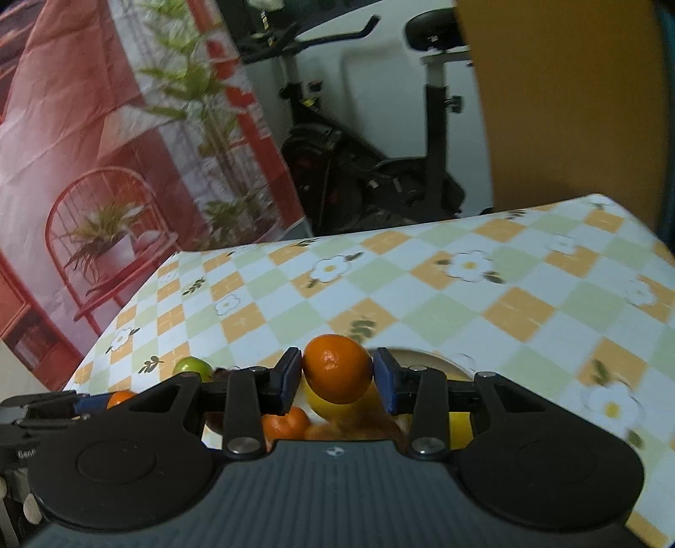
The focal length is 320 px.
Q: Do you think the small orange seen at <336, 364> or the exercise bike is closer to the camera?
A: The small orange.
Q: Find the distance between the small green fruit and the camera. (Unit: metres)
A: Roughly 0.290 m.
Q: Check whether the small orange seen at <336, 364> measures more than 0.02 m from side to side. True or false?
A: True.
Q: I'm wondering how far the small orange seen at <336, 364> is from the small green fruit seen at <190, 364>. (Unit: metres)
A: Roughly 0.225 m.
